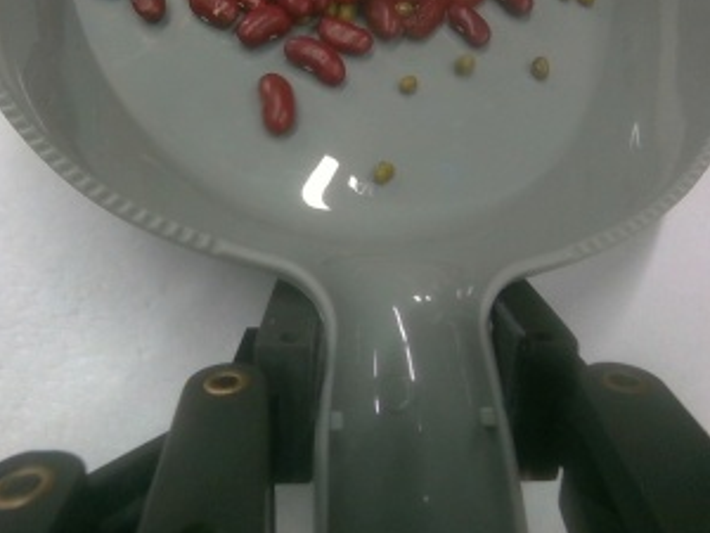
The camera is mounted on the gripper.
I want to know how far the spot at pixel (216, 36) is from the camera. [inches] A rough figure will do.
5 in
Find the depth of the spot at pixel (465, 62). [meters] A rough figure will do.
0.13 m
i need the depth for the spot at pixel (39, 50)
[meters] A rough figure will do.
0.10 m
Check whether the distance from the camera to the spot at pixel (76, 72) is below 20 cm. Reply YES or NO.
YES
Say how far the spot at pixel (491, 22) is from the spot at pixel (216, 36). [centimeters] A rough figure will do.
7 cm
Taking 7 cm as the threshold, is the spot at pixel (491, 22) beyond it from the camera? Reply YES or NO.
YES
